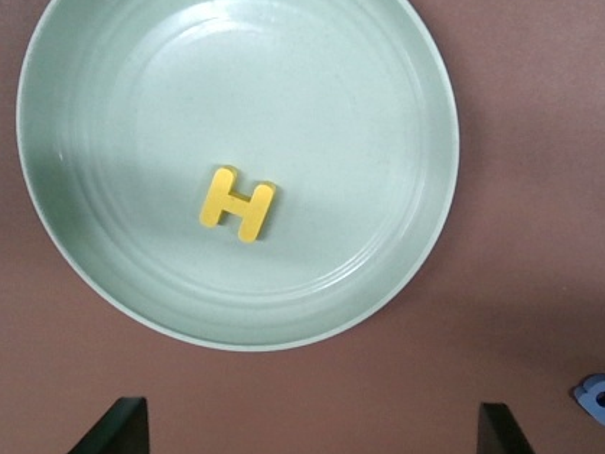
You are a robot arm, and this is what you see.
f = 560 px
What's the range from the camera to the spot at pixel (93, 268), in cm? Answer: 28.2 centimetres
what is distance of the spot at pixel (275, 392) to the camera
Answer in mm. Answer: 323 millimetres
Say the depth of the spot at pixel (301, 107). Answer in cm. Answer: 26.7 centimetres
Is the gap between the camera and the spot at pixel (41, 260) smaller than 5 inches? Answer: no
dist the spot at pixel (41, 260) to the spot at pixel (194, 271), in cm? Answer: 8.4 centimetres
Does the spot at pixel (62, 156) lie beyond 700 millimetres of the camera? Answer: no
